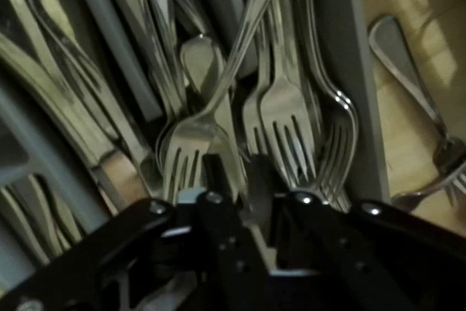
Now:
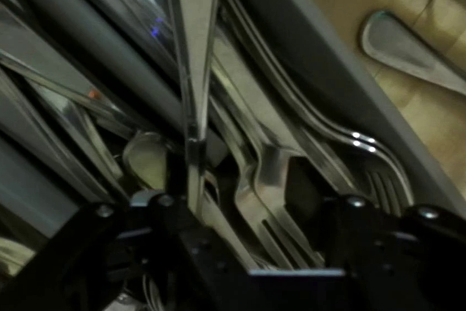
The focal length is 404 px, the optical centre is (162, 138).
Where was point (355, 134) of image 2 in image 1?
[339, 93]
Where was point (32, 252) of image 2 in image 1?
[107, 85]
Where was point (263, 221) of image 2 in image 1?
[255, 128]
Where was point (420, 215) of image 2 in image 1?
on the gripper
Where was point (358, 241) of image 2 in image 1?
on the gripper
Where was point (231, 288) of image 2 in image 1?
on the gripper
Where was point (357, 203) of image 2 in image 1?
on the gripper
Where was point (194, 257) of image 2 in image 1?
on the gripper
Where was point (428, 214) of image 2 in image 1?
on the gripper
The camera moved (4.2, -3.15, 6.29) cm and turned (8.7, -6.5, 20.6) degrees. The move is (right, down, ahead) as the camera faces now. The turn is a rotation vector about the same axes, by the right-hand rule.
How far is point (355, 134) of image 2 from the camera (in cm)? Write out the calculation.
Match in image 1: (339, 93)
Lens distortion: small
With the camera's turn undone = (339, 93) rotated by (-8.7, 6.5, -20.6) degrees = (374, 83)
Parallax in y = 83 - 134 = -51 px
Pixels from centre = 83 - 138 = -55 px
Depth = (focal length × move down - pixels from centre × move ahead) / parallax = (404 × (-3.15) - (-55) × 6.29) / (-51) = (-1272.6 - (-345.95)) / (-51) = -926.65 / (-51) = 18.2 cm
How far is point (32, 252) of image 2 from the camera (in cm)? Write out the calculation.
Match in image 1: (107, 85)
Lens distortion: small
With the camera's turn undone = (107, 85) rotated by (-8.7, 6.5, -20.6) degrees = (148, 160)
Parallax in x = 148 - 32 = 116 px
Pixels from centre = 148 - 162 = -14 px
Depth = (focal length × move right - pixels from centre × move ahead) / parallax = (404 × 4.2 - (-14) × 6.29) / 116 = (1696.8 - (-88.06)) / 116 = 1784.86 / 116 = 15.4 cm
